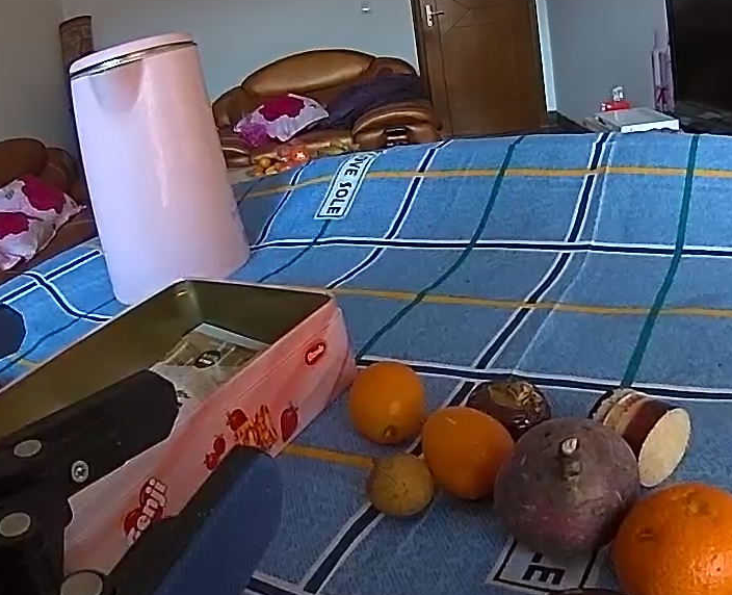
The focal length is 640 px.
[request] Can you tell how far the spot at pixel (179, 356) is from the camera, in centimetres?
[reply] The spot at pixel (179, 356) sits about 42.4 centimetres away.
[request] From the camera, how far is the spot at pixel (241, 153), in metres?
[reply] Looks like 3.512 metres.
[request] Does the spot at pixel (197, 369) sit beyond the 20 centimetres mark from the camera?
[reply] yes
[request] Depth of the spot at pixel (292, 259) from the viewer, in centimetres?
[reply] Its depth is about 55.6 centimetres.
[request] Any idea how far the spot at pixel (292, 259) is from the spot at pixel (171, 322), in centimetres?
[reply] It comes to 15.3 centimetres.
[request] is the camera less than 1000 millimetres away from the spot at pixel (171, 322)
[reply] yes
